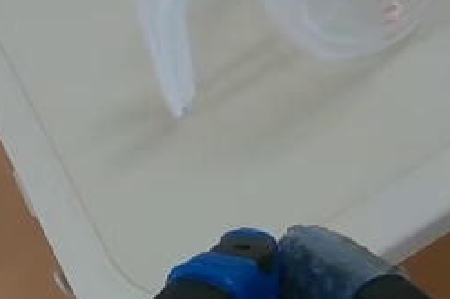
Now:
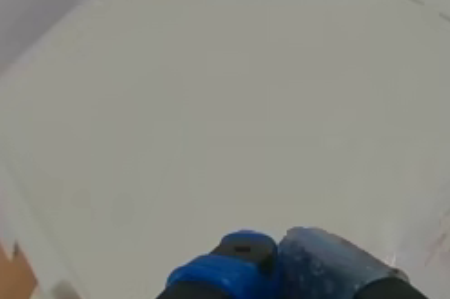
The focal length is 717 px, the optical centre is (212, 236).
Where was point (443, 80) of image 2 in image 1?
out of view
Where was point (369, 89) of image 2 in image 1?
out of view
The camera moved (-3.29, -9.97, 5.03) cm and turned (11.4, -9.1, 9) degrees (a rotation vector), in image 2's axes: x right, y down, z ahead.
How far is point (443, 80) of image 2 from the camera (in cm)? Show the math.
Match in image 1: out of view, so can't triangulate
Depth ≈ 36.7 cm
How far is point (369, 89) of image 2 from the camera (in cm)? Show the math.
Match in image 1: out of view, so can't triangulate
Depth ≈ 38.6 cm
